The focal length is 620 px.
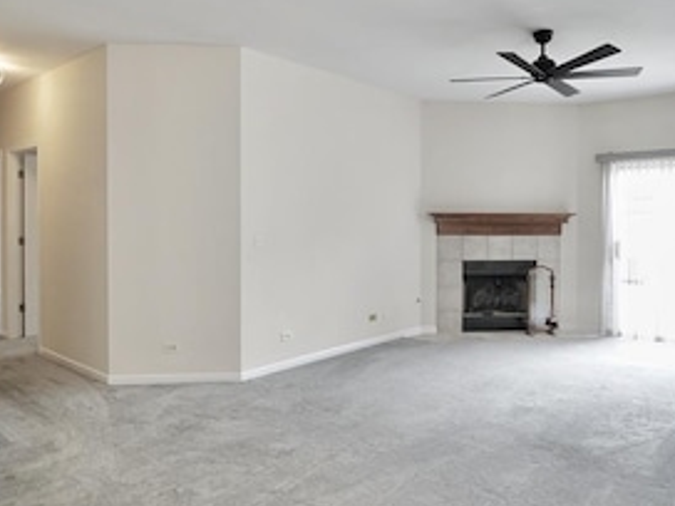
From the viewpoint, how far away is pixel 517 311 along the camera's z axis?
7.67m

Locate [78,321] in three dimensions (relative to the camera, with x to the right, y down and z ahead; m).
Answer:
(-2.26, 0.58, 5.71)

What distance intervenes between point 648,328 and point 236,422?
16.2 feet

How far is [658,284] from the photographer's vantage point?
677 centimetres

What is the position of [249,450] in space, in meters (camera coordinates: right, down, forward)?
(-0.50, 1.15, 3.80)

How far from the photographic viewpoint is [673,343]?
21.8ft

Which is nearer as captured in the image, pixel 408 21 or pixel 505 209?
pixel 408 21

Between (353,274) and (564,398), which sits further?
(353,274)

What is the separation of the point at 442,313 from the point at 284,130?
3096 millimetres

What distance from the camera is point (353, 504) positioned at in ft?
10.1

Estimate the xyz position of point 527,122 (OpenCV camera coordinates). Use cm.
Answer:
(234, -160, 736)

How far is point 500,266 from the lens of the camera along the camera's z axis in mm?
7585

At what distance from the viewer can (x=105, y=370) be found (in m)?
5.35

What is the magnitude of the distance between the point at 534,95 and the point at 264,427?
4785mm

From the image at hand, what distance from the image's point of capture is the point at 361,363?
19.7 feet

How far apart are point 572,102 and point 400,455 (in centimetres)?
522

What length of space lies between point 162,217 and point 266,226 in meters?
0.89

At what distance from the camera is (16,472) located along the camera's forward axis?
3.56 meters

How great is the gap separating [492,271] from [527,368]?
2.10 m

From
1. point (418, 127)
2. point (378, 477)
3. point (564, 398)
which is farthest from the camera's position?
point (418, 127)

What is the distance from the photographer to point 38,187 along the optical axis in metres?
6.50

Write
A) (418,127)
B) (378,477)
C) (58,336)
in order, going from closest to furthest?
1. (378,477)
2. (58,336)
3. (418,127)

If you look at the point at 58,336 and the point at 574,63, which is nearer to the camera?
the point at 574,63
